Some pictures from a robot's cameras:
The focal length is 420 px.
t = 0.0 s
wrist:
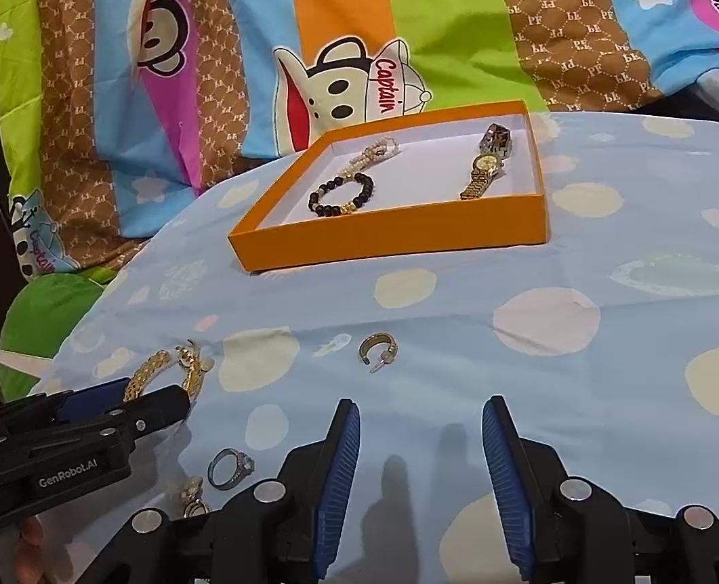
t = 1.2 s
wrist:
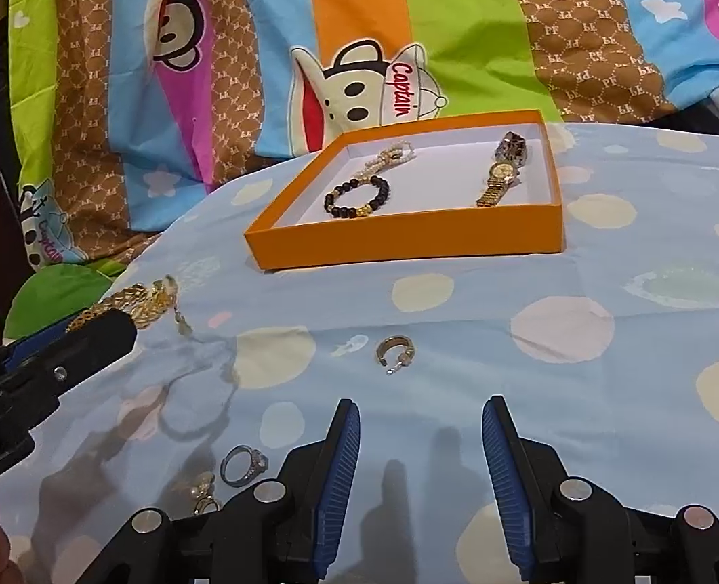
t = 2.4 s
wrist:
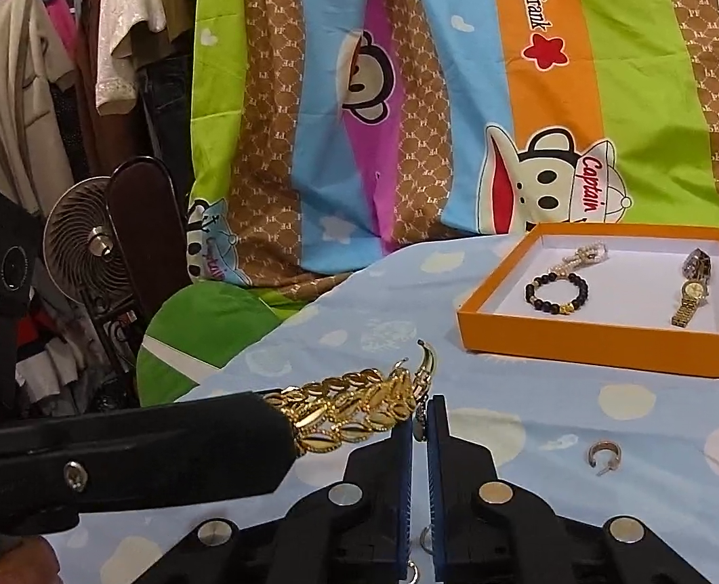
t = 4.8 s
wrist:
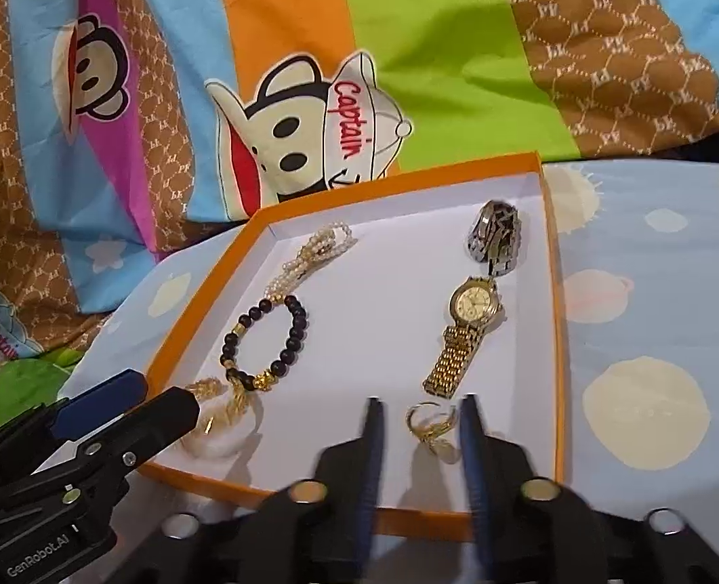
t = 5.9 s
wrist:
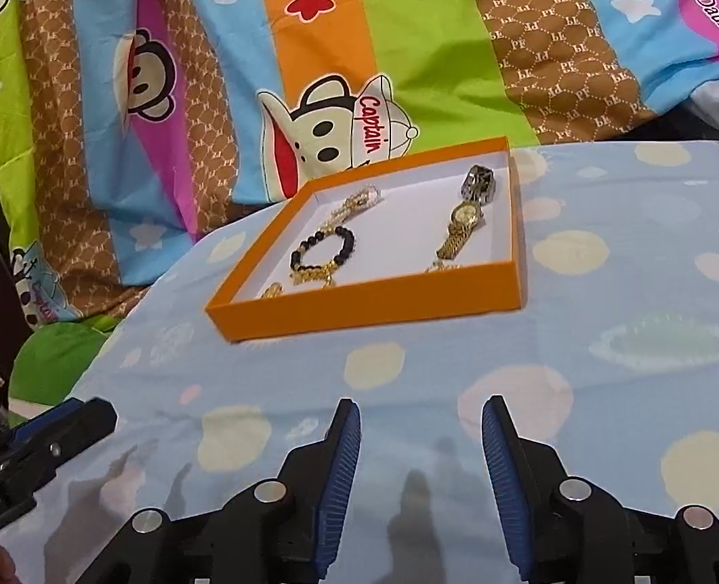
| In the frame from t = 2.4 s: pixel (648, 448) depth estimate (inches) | 7 |
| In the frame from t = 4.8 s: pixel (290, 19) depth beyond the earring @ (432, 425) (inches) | 8 |
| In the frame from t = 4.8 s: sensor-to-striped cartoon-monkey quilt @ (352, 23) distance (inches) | 14 |
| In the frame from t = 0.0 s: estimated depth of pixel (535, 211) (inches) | 8 |
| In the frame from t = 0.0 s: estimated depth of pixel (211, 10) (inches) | 22 |
